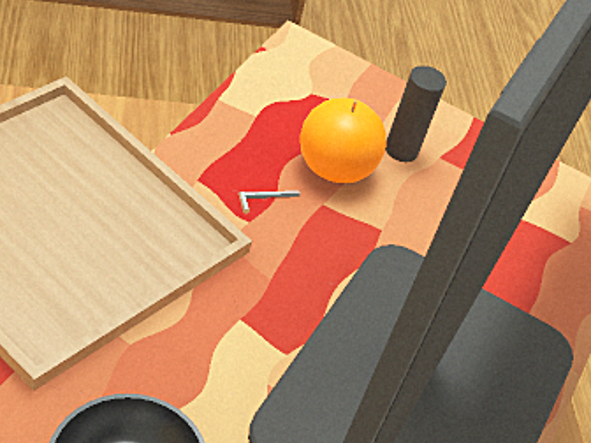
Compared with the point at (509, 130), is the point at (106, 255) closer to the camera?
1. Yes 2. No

2

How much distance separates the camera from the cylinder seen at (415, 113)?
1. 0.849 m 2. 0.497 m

1

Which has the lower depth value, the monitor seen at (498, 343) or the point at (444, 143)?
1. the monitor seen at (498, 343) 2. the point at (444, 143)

1

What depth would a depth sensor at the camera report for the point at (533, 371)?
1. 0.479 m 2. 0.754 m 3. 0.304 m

2

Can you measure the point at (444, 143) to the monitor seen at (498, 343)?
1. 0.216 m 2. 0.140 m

1

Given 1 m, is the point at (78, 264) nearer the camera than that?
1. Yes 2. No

1

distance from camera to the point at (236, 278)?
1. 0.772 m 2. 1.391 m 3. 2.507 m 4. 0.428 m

1

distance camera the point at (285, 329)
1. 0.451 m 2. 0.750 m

2

